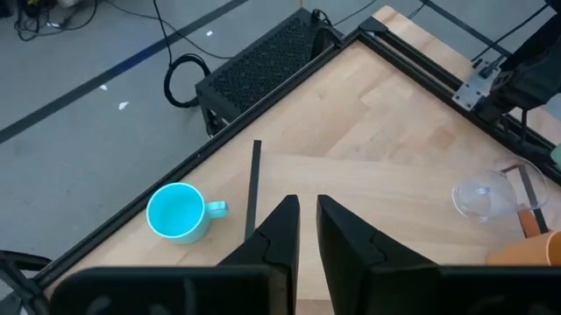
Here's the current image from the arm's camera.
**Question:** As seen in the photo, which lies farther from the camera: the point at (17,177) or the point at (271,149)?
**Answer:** The point at (17,177)

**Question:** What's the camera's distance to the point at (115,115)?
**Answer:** 1.48 m

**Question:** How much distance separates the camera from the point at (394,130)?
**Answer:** 0.64 m

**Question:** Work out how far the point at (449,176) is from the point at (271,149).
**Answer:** 0.32 m

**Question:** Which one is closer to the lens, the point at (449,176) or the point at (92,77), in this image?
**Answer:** The point at (449,176)

